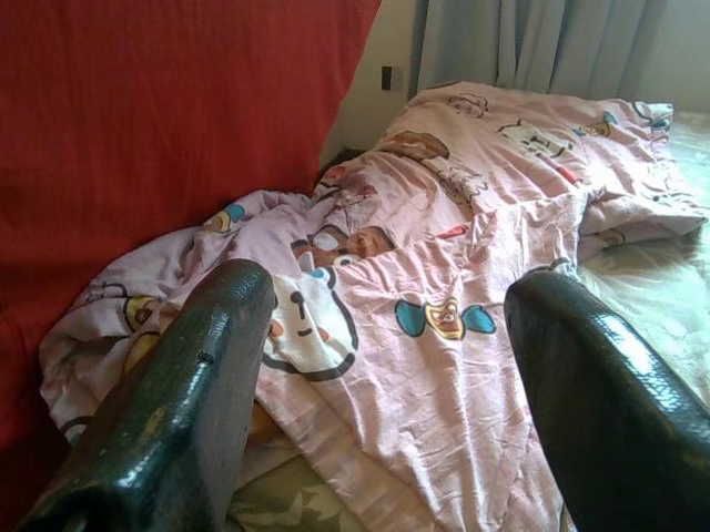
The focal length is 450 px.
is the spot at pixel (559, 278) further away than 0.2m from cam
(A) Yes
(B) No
B
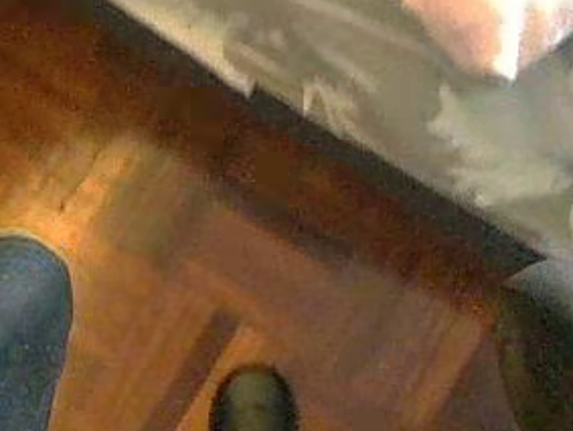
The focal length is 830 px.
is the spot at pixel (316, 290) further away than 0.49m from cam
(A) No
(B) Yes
B
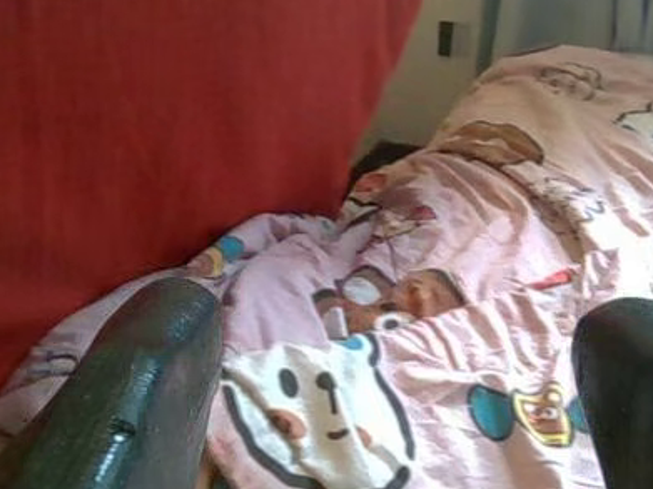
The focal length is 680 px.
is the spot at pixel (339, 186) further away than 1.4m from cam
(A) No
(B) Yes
A
